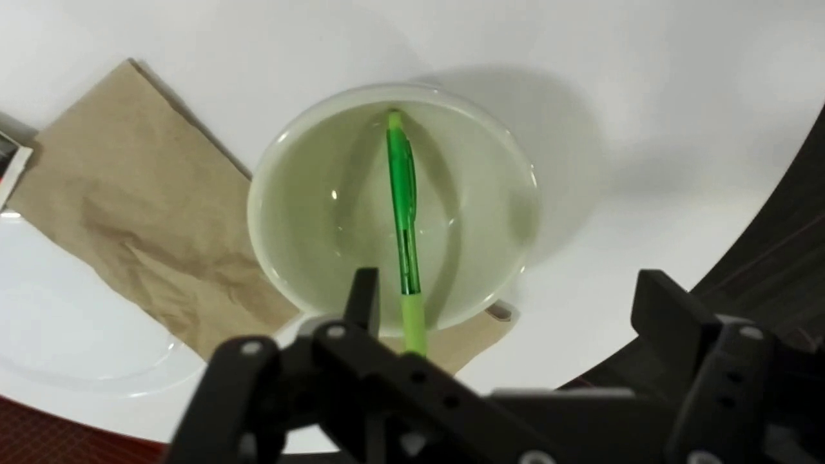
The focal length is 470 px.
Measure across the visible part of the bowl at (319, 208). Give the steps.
Real size ~ 12.9 cm
Opposite edges: (258, 168), (530, 246)
Size in pixels = sqrt((530 - 258)**2 + (246 - 168)**2) = 283 px
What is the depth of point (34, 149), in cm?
23.7
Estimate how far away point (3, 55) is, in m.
0.220
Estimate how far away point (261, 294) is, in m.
0.293
